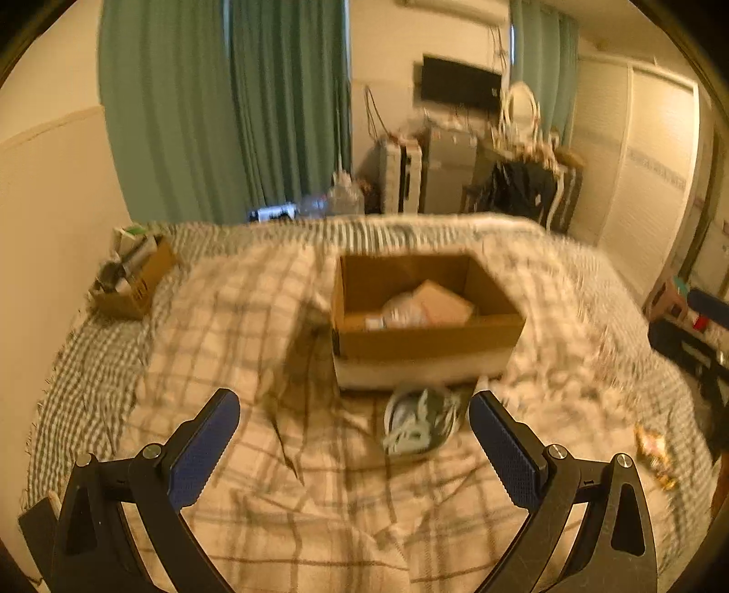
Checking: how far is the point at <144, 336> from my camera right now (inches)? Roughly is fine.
18 in
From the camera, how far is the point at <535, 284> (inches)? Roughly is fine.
18 in
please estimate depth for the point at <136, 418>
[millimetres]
288 mm
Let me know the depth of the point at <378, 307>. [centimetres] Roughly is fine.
46 cm
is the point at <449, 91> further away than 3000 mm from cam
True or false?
false
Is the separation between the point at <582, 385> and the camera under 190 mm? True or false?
false
